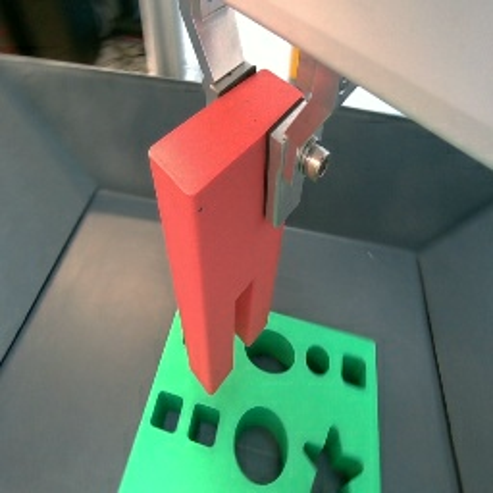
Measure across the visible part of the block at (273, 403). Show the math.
Real span ~ 23.5 cm
Edges: (147, 403), (376, 403)
Apparent span = 376 - 147 = 229 px
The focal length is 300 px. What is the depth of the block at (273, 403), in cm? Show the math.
Distance from the camera = focal length * real span / apparent span = 300 * 23.5 / 229 = 30.8 cm
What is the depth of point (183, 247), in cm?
12.1
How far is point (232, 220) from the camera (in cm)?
12.4
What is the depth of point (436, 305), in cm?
40.6
